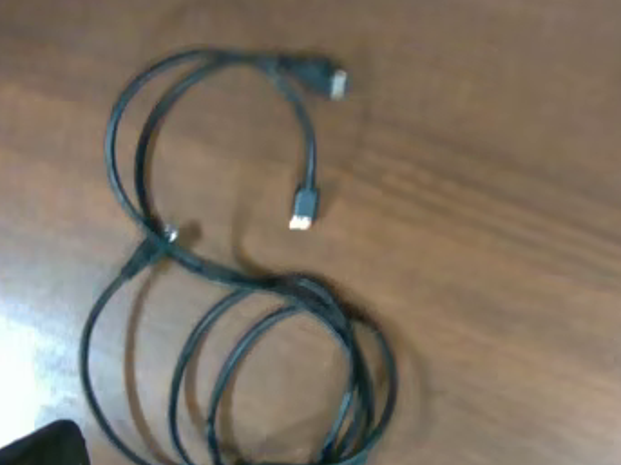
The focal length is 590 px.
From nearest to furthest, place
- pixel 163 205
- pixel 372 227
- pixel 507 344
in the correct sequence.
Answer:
pixel 507 344 → pixel 372 227 → pixel 163 205

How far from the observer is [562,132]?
1.150 ft

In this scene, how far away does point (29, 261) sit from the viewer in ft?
1.45

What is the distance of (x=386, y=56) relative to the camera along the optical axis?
0.39 m

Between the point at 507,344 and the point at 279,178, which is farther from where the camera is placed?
the point at 279,178

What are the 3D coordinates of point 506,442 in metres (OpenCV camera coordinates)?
(0.117, 0.125, 0.336)

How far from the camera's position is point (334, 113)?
39.3cm

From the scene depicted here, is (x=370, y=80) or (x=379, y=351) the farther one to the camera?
(x=370, y=80)

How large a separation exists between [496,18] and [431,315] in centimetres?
19.5

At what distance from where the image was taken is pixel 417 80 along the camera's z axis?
0.38 meters

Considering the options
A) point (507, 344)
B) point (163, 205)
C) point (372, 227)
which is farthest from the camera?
point (163, 205)

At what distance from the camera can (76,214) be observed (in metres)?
0.44

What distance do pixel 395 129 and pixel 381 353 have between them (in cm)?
14.4

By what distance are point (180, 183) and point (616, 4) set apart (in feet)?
1.01

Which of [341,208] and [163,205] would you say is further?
[163,205]

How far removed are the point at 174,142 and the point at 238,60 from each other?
7.1cm

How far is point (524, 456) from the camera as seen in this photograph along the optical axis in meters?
0.33

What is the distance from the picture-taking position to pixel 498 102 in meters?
0.36

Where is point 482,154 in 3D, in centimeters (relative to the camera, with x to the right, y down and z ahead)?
(10.9, -4.9, 36.3)

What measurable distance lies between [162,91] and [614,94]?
30.3cm

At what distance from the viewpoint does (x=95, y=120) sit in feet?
1.45

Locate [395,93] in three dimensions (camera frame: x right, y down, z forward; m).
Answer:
(0.057, -0.091, 0.383)

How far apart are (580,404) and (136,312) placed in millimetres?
293
